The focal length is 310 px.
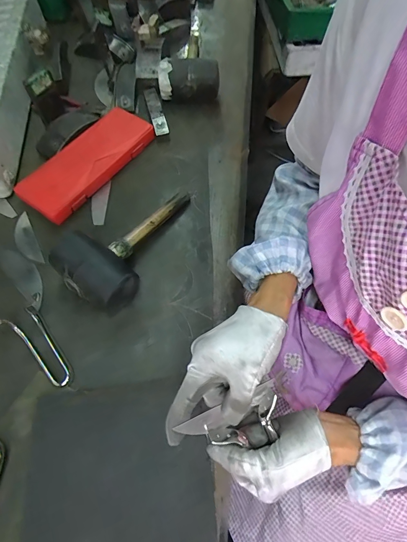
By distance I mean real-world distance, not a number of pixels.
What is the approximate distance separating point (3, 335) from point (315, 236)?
430mm

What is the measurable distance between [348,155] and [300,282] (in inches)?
5.20

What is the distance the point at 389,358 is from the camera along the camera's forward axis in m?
0.262

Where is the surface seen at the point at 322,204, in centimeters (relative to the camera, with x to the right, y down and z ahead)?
(10.7, -6.0, 28.3)

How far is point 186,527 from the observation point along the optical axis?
13.45 inches

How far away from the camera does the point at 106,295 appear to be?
401mm

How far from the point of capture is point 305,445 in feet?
0.922

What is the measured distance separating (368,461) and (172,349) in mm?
248

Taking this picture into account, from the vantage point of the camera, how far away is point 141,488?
354mm

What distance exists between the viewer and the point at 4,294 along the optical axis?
18.18 inches

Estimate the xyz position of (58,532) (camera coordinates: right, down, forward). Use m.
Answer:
(-0.154, 0.277, 0.333)

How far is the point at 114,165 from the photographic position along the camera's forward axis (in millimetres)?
558

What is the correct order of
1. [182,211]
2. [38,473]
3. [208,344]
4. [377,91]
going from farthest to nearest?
[182,211]
[38,473]
[208,344]
[377,91]

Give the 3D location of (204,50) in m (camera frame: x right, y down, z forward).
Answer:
(0.004, -0.532, 0.758)

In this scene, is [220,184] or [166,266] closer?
[166,266]

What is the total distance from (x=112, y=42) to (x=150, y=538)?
35.76 inches

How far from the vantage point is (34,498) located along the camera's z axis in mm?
347

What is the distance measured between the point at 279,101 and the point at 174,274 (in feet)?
5.153

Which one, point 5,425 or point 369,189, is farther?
point 5,425

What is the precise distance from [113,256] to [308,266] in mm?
266

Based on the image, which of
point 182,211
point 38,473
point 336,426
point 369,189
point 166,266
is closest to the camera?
point 369,189

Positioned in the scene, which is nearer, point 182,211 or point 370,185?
point 370,185

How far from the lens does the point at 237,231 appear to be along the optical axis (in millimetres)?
520
